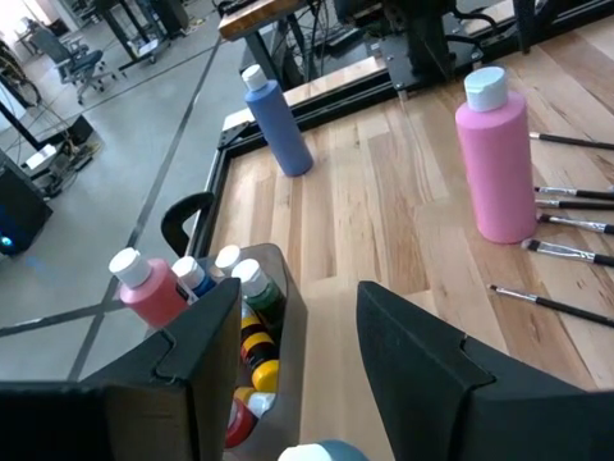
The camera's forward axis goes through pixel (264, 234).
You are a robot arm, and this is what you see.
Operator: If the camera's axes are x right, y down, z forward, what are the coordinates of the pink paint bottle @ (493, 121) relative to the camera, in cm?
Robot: (17.1, -8.4, 30.7)
